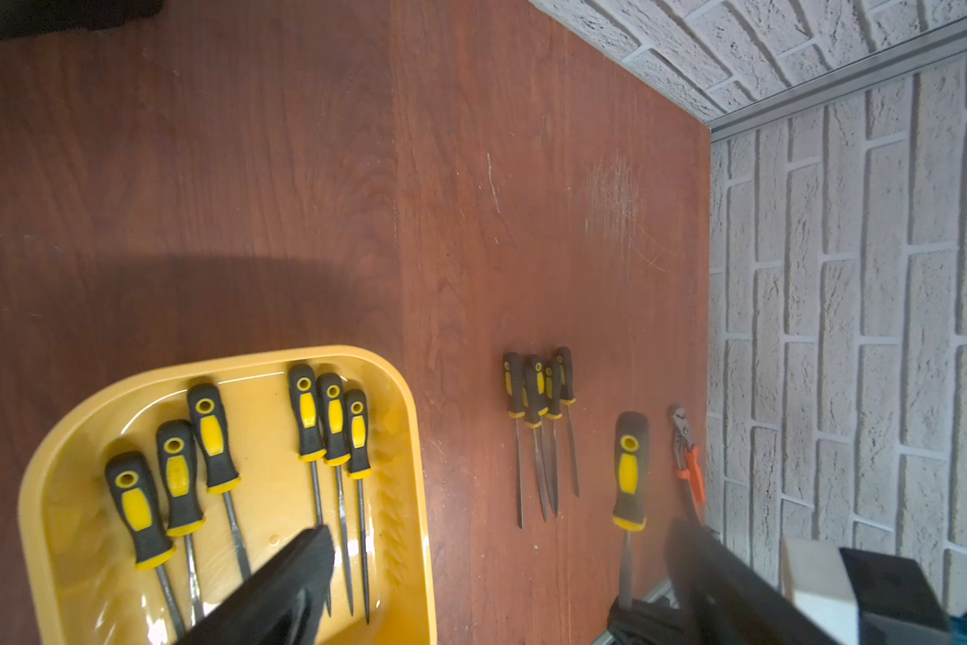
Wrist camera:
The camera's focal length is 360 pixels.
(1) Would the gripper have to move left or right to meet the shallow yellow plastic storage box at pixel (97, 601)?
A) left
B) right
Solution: A)
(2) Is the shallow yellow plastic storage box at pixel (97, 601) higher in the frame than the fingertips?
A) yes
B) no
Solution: B)
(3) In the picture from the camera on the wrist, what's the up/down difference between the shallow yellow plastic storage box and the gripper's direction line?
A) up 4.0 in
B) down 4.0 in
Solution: B)
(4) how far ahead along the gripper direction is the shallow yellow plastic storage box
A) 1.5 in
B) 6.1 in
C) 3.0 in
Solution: A)
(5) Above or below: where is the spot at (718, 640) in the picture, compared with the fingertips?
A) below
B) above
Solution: A)
